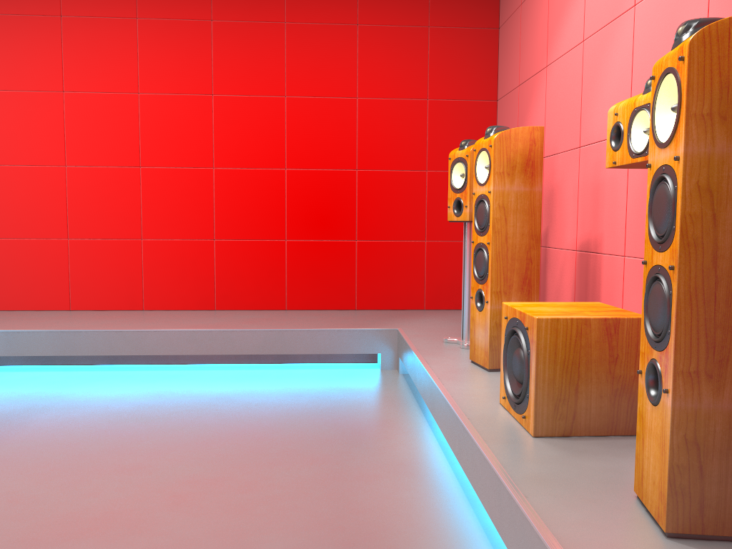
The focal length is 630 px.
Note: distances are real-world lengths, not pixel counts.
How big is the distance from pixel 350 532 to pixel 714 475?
0.98 meters

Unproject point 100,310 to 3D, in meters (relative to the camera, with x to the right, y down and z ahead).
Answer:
(-1.86, 0.25, 4.45)

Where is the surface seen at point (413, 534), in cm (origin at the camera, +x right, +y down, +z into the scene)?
(14, 74, 180)

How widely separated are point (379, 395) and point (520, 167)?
135cm

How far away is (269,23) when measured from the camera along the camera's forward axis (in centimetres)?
436

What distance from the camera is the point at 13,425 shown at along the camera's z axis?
2.73 metres

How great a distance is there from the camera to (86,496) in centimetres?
204

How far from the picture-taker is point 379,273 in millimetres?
4558

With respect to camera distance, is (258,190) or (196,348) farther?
(258,190)

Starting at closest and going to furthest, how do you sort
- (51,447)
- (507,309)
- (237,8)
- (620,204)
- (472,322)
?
1. (507,309)
2. (51,447)
3. (620,204)
4. (472,322)
5. (237,8)

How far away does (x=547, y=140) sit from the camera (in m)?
3.50

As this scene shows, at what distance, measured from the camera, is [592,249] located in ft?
9.54

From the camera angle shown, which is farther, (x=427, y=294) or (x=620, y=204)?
(x=427, y=294)

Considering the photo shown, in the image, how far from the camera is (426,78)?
4.46 meters

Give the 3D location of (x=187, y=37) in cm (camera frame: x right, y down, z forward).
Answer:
(-122, -162, 433)

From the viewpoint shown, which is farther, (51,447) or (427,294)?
(427,294)

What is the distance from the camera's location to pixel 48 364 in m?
3.86

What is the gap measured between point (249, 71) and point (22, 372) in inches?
94.7

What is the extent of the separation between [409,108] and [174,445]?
2.91 m

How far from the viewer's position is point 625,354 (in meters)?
1.88

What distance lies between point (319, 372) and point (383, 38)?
2.36 m

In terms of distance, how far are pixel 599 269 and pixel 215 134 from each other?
2.78 m

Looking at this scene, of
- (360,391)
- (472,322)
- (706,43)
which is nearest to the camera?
(706,43)
